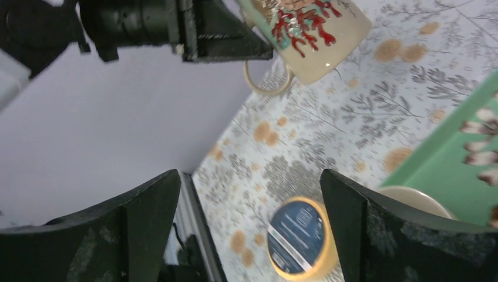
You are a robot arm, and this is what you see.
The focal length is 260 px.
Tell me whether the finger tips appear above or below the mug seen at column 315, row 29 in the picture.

Below.

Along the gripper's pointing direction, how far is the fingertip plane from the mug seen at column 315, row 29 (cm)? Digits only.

15.1

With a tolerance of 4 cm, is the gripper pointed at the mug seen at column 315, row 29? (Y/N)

N.

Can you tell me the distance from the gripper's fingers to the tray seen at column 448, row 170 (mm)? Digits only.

244

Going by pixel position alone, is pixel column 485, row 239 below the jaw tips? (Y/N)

Y.

